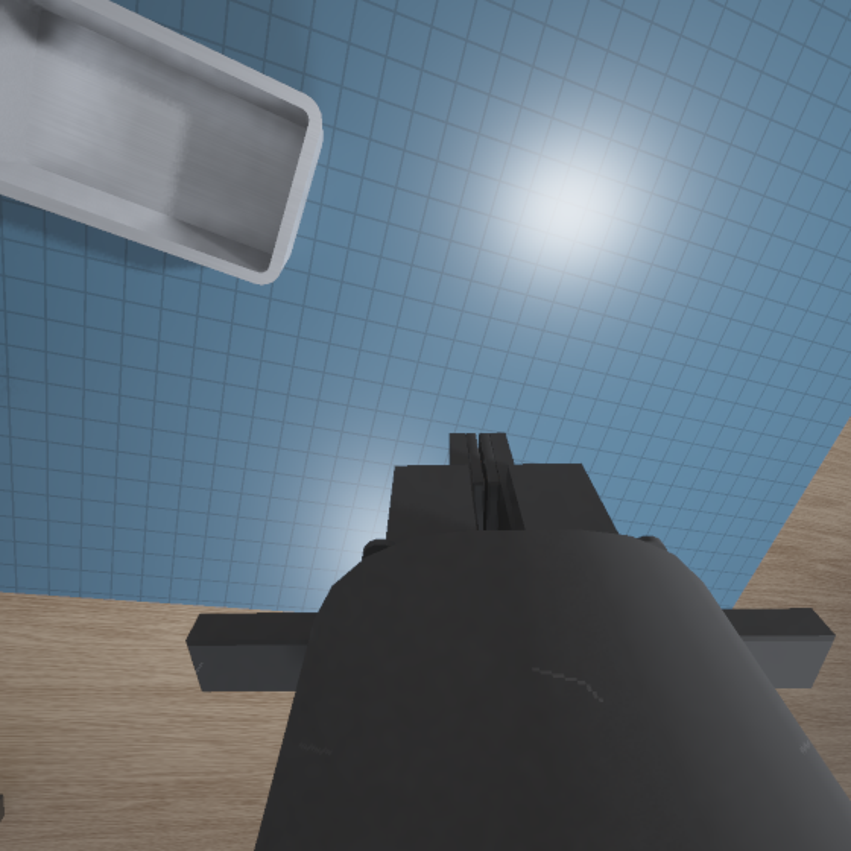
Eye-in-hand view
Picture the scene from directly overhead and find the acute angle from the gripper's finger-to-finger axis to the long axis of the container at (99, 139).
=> Around 23°
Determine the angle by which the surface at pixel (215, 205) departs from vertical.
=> Around 90°
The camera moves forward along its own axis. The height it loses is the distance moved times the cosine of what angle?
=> Around 26°
